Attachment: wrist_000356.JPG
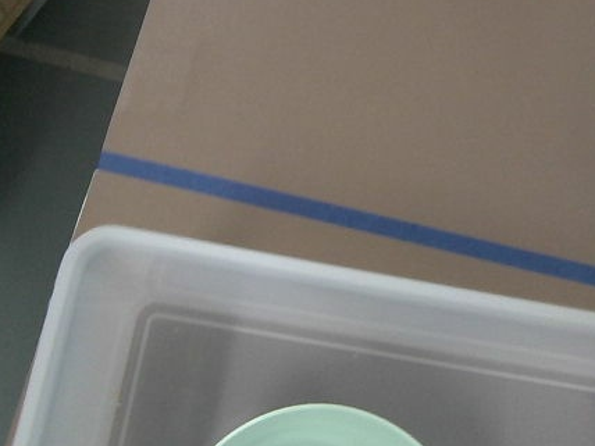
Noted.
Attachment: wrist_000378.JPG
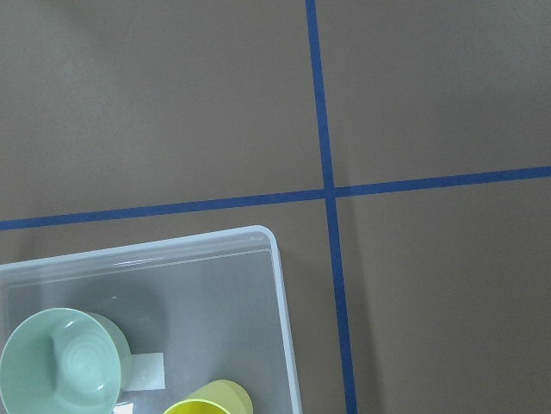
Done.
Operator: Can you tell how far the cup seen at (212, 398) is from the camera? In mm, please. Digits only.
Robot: 322
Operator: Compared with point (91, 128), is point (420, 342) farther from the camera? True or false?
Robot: False.
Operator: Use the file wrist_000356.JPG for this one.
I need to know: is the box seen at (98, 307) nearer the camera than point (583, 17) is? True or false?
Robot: True.
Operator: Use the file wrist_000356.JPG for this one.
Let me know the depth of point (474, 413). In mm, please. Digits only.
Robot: 306
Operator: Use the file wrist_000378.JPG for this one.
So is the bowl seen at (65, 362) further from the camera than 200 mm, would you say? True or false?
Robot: True.
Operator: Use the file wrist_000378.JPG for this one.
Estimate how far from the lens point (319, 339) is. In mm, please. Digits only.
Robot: 384
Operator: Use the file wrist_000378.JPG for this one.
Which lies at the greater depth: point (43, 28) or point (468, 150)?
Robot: point (43, 28)
